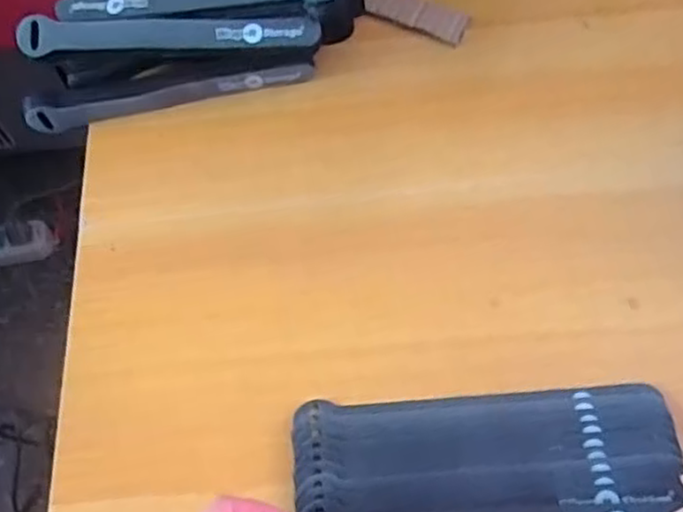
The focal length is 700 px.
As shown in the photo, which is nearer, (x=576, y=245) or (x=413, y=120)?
(x=576, y=245)

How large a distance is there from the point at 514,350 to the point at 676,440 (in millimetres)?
94

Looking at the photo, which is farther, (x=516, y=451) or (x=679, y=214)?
(x=679, y=214)

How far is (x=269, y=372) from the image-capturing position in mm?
412

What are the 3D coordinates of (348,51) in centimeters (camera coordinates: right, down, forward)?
(0.5, -15.4, 52.7)

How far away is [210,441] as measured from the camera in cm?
39.8

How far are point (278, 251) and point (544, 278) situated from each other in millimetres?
165

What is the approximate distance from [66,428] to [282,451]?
0.410ft

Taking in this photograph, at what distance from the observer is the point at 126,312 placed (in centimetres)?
43.1

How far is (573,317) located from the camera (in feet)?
1.330

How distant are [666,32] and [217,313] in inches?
15.65

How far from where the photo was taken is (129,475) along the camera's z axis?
1.275 feet

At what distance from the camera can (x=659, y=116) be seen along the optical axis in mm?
482

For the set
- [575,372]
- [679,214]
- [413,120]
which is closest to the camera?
[575,372]

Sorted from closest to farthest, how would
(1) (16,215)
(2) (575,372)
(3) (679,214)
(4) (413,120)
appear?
(2) (575,372) → (3) (679,214) → (4) (413,120) → (1) (16,215)

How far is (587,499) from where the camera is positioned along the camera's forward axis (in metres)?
0.353

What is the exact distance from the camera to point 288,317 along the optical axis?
0.425 meters

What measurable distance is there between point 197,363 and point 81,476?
0.287ft

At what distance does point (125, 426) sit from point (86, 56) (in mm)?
264

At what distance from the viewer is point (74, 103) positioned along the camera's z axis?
0.503 m

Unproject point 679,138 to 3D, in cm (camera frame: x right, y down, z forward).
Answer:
(22.8, -8.0, 47.1)

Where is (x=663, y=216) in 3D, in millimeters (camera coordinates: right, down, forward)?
(204, -25, 440)
